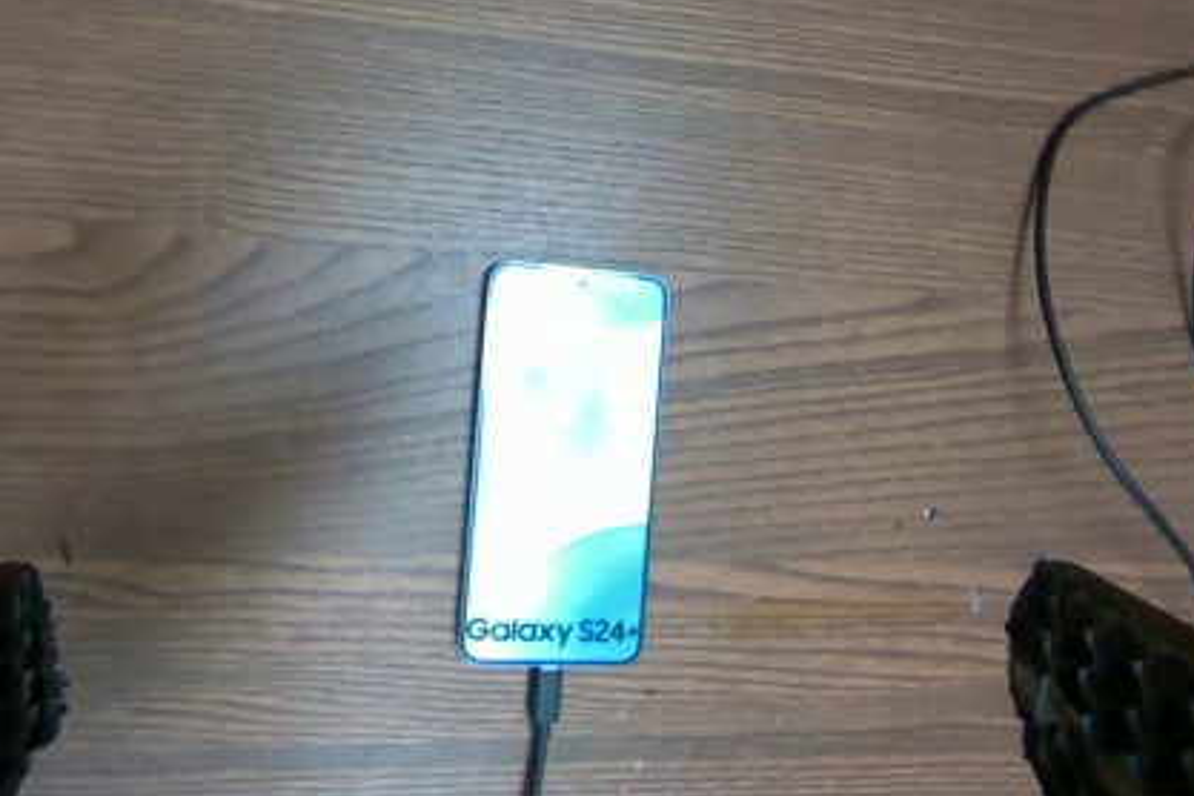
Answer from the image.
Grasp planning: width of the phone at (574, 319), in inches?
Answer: Around 3 in
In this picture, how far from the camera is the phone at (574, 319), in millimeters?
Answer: Around 374 mm
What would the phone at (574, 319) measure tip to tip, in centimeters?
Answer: Around 16 cm
